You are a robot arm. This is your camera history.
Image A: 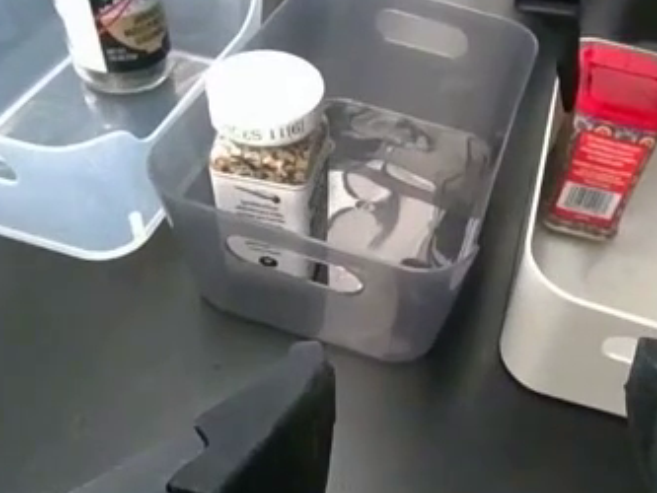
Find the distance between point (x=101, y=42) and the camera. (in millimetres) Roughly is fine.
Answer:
~401 mm
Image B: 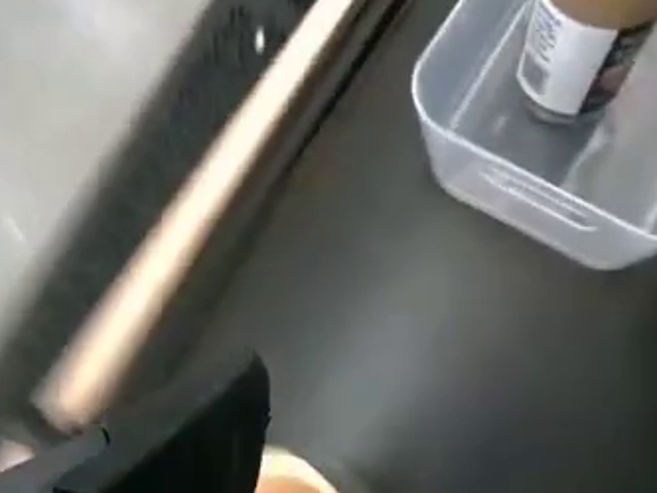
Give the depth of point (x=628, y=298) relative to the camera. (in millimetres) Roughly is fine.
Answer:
~309 mm
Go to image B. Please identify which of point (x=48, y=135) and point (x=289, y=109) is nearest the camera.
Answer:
point (x=289, y=109)
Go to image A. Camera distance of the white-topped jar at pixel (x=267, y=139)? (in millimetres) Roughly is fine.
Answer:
~255 mm
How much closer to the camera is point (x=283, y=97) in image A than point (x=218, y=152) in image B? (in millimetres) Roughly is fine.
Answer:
84 mm
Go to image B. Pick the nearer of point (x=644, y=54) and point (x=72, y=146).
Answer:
point (x=644, y=54)
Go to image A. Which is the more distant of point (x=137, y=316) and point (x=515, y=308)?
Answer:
point (x=137, y=316)
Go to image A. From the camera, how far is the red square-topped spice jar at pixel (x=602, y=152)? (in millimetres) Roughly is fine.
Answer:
~309 mm
